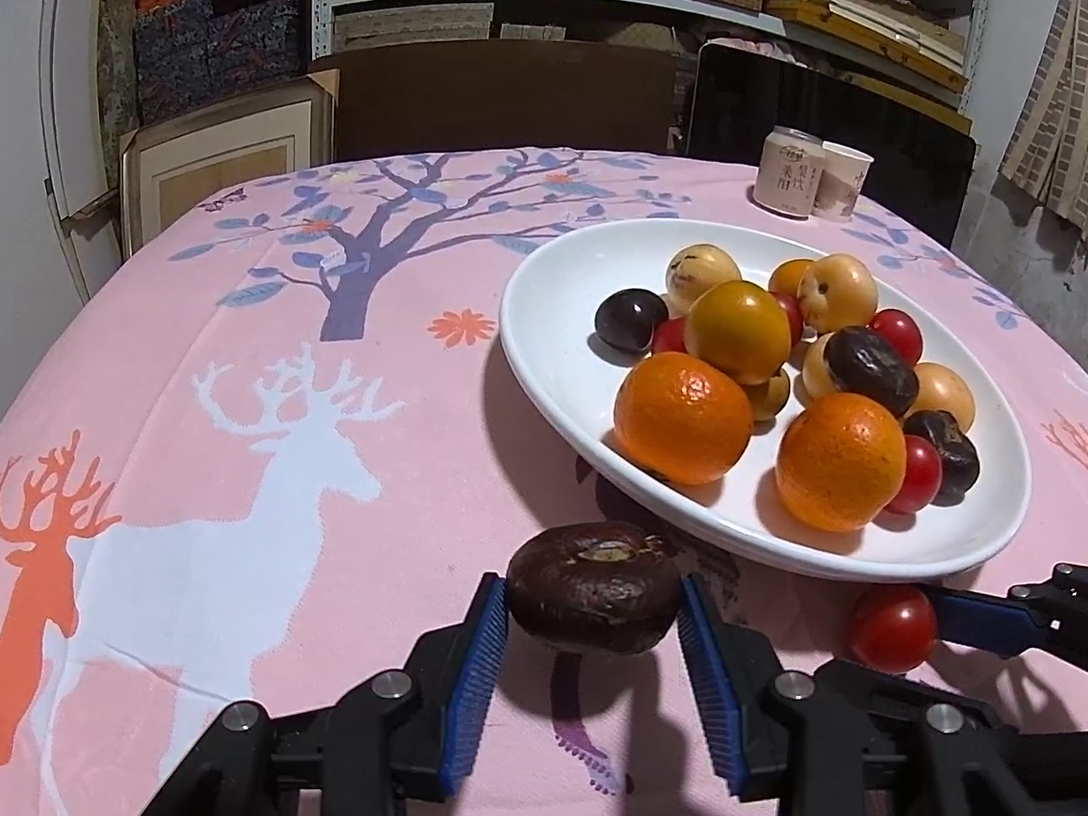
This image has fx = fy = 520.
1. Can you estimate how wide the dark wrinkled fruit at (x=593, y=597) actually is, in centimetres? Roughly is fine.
I'd estimate 4 centimetres.
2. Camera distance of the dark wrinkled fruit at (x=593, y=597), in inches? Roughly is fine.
4 inches, roughly.
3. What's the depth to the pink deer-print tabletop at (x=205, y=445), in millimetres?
Estimated at 170 millimetres.
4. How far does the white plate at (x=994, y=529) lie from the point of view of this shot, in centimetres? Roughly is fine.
I'd say 15 centimetres.
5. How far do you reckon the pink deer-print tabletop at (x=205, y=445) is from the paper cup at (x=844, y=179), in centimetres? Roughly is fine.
My estimate is 59 centimetres.
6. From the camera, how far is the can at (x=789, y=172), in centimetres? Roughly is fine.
Close to 43 centimetres.
